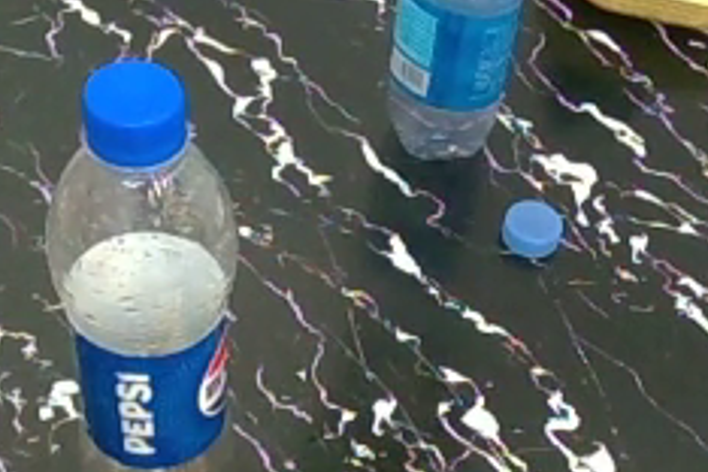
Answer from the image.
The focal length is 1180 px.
Assuming grippers parked at each side edge of the image and the closer one picks things up, will the left gripper pick up the blue cap at x=134, y=101? Yes.
Does a leftward nudge carry the blue cap at x=134, y=101 toward the centre or away from the centre of the image? Away from the centre.
